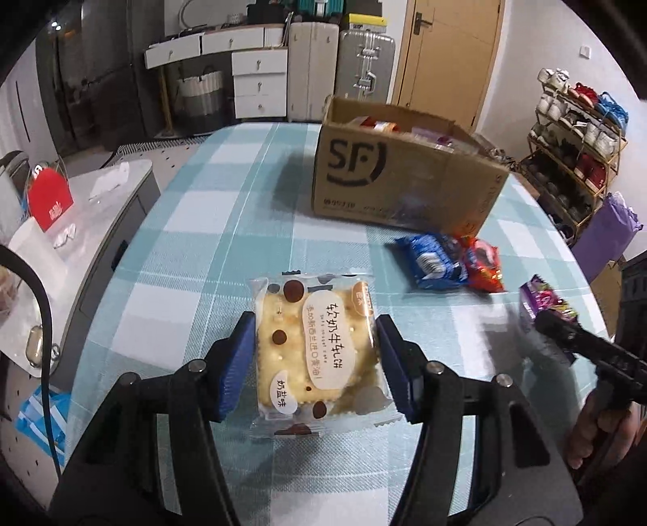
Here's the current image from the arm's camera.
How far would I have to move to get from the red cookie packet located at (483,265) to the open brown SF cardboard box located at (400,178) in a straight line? 12.1 cm
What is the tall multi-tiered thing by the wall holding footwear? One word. Rack
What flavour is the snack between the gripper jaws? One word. Unknown
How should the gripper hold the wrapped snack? Squeeze it gently by its sides so it doesn't get crushed.
